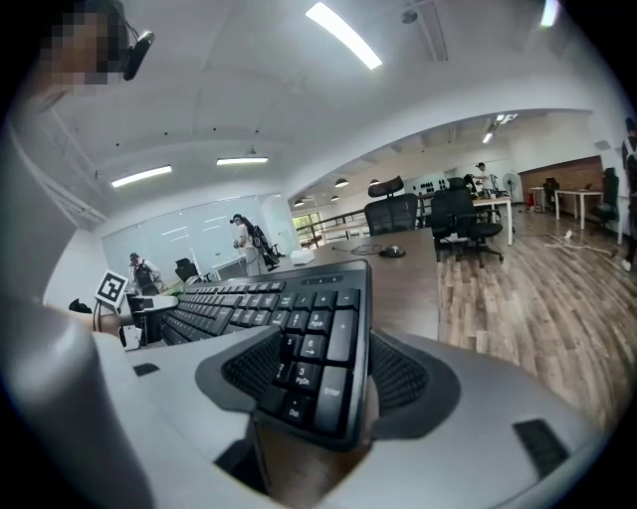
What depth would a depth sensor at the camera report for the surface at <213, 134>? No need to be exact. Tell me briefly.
Around 235cm.

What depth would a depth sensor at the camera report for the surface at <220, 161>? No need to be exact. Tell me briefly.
Around 244cm.

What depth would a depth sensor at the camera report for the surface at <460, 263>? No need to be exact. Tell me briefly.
Around 154cm.

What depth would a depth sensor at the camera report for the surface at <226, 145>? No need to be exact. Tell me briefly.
Around 280cm.

